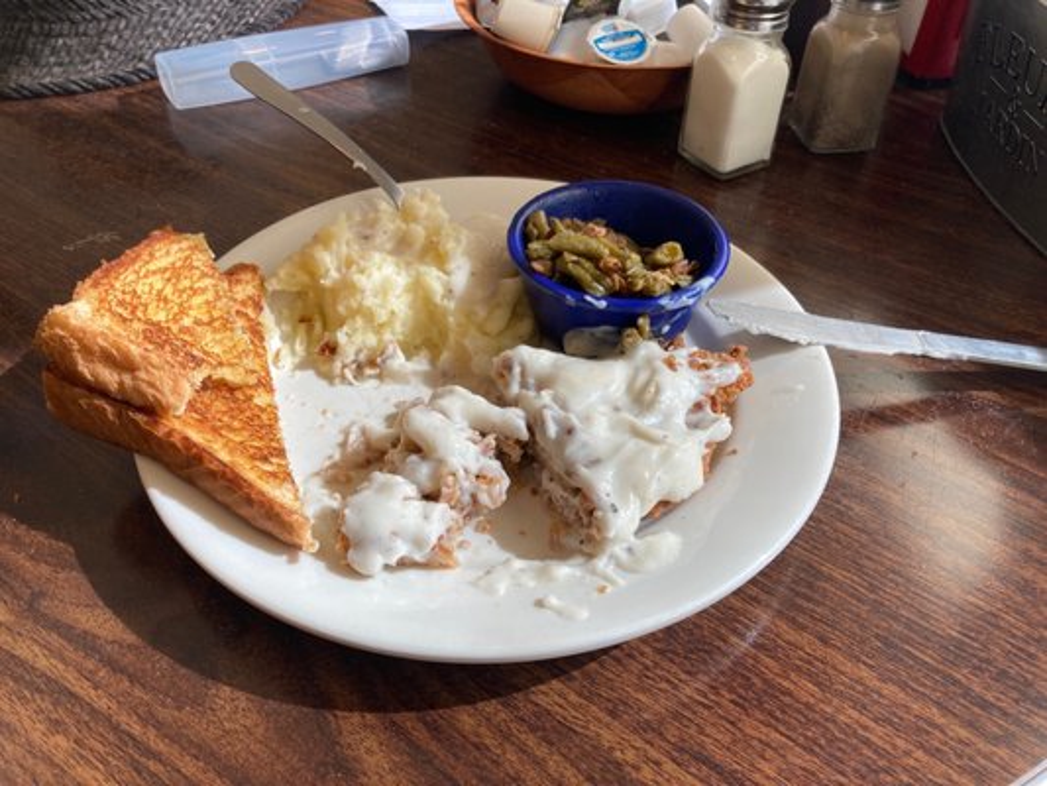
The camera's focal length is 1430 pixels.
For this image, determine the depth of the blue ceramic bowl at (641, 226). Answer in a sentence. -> From the viewpoint of this photo, the blue ceramic bowl at (641, 226) is 61.8 centimetres away.
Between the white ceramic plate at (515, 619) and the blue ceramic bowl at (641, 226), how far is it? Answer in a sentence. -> The distance from the blue ceramic bowl at (641, 226) to the white ceramic plate at (515, 619) is 20.9 centimetres.
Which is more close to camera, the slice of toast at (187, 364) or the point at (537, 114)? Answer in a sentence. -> Comparing the slice of toast at (187, 364) with the point at (537, 114), the nearer to the camera is the slice of toast at (187, 364).
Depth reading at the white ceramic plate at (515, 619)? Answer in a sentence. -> From the viewpoint of this photo, the white ceramic plate at (515, 619) is 48.0 centimetres away.
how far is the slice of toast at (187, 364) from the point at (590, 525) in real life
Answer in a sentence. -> The 3D distance between the point at (590, 525) and the slice of toast at (187, 364) comes to 16.4 centimetres.
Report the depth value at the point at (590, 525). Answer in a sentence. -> From the look of it, the point at (590, 525) is 51.0 centimetres from the camera.
